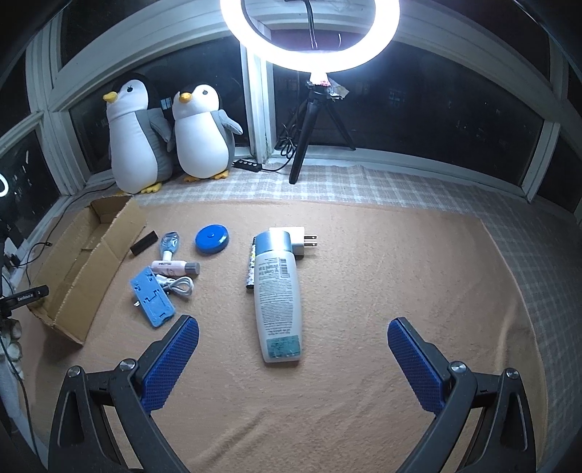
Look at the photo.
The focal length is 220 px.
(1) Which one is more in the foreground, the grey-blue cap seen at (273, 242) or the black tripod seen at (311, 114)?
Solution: the grey-blue cap
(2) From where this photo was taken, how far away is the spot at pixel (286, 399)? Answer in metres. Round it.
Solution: about 0.18 metres
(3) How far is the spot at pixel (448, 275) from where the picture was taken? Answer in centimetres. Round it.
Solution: about 27 centimetres
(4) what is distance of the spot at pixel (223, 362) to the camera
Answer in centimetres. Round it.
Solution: about 21 centimetres
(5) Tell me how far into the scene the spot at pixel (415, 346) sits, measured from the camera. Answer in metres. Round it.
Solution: about 0.08 metres
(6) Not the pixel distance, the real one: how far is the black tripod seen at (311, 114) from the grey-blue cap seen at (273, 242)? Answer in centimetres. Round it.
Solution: about 26 centimetres
